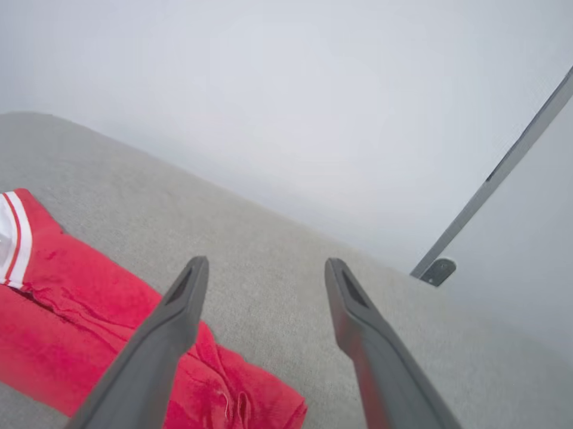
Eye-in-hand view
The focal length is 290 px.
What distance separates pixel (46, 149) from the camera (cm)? 40.3 cm.
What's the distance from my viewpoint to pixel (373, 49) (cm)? It's about 41.7 cm away.
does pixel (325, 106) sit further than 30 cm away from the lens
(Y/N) Y.
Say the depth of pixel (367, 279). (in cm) Roughly 36.0 cm from the viewpoint.
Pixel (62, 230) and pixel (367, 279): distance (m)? Best guess: 0.355 m.
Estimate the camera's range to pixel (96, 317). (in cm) Approximately 23.6 cm.
